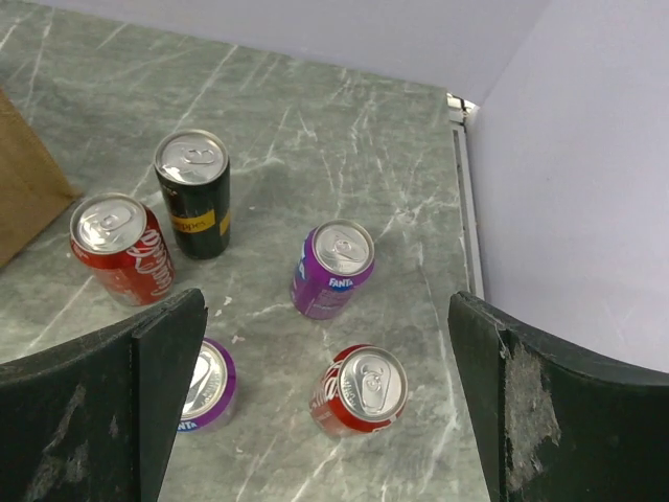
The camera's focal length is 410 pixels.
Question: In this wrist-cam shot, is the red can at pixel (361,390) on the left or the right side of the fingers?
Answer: Right

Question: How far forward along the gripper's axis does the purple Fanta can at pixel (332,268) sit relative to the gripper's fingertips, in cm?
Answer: 12.1 cm

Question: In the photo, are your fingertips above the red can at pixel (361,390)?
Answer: Yes

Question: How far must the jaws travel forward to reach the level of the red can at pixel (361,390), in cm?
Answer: 2.8 cm

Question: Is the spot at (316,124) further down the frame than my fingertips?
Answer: No

